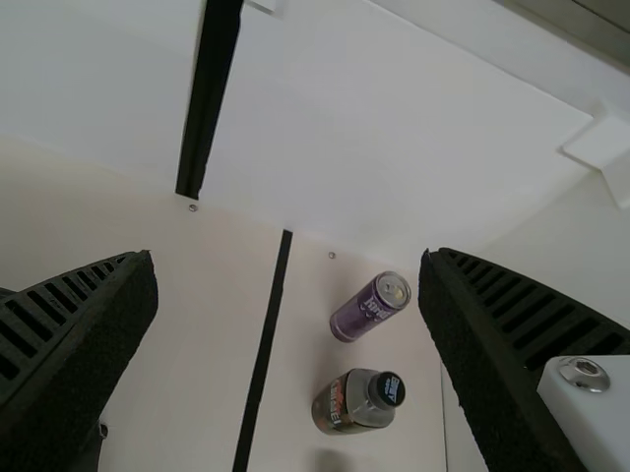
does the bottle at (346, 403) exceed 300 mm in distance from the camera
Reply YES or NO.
YES.
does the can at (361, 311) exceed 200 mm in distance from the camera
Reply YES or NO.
YES.
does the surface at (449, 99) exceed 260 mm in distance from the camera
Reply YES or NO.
YES.
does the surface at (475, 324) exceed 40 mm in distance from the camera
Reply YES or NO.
YES.
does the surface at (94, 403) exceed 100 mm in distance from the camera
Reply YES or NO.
NO.
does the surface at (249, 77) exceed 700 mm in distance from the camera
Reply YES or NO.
NO.
